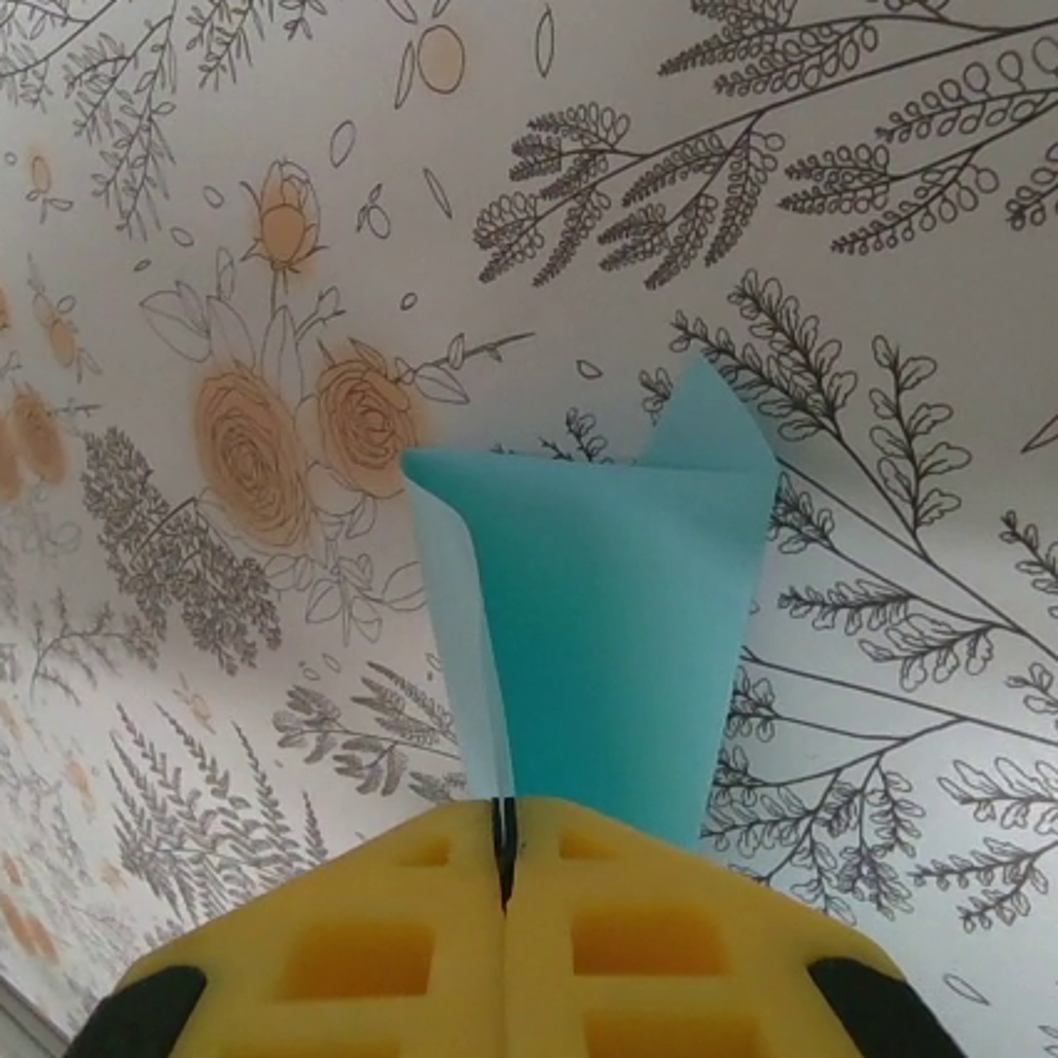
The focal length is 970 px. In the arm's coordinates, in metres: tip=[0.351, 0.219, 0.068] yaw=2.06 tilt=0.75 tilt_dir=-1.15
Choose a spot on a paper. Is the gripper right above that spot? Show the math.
Paper: at (622, 632)
Spot straight below the gripper: (776, 623)
Offset right in the picture ≈ -0.024 m
Offset up in the picture ≈ -0.011 m
Picture right, in the arm's axes = (cos(yaw), sin(yaw)) = (cos(2.06), sin(2.06)) = (-0.470, 0.883)
Picture up, in the arm's axes = (-sin(yaw), cos(yaw)) = (-0.883, -0.470)
Move = offset right × picture right + offset up × picture up = -0.024 × (-0.470, 0.883) + (-0.011) × (-0.883, -0.470) = (0.021, -0.016) m
Target = tip + move = (0.351, 0.219) + (0.021, -0.016) = (0.372, 0.203) m
Length of the move = √(0.021² + (-0.016)²) = 0.026 m
Lined up (within 0.02 m)? 0.026 ≥ 0.02, so no
